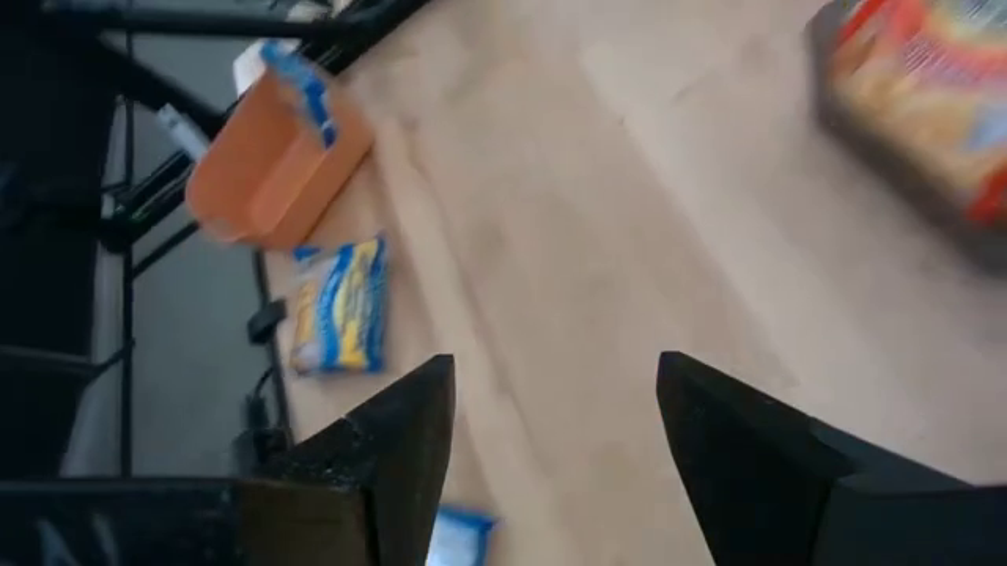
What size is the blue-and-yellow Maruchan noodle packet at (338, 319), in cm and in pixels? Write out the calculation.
Physical span ~ 12.2 cm
Edges: (336, 370), (341, 247)
Apparent span = sqrt((341 - 336)**2 + (370 - 247)**2) = 123 px
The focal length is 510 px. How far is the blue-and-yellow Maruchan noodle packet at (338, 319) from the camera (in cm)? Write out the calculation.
Distance from the camera = focal length * physical span / apparent span = 510 * 12.2 / 123 = 50.6 cm
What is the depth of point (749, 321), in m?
0.351
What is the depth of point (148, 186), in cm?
73.9
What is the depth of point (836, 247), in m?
0.340
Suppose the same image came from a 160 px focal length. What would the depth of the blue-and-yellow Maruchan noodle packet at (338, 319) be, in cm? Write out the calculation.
Distance from the camera = focal length * physical span / apparent span = 160 * 12.2 / 123 = 15.9 cm
